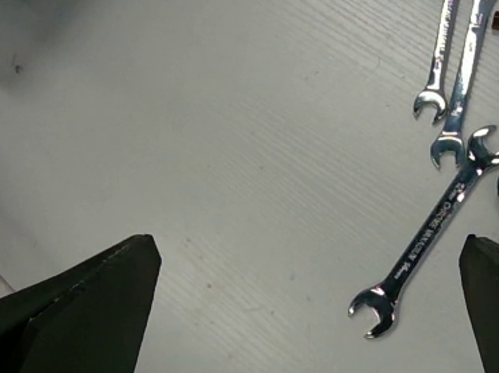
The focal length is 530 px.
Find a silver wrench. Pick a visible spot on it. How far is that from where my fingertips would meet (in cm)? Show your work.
Where the fingertips would meet: pixel (305, 247), depth ≈ 14.9 cm
Silver wrench: pixel (380, 296), depth ≈ 32.7 cm
Ahead = object depth - fingertip depth = 32.7 - 14.9 = 17.8 cm
Right of the fingertips ≈ 4.6 cm
Down from the fingertips ≈ 5.6 cm
Straight-line distance = √(ahead² + right² + down²) = √(17.8² + 4.6² + 5.6²) = 19.2 cm
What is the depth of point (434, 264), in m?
0.322
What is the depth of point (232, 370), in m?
0.350
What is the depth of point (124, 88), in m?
0.400
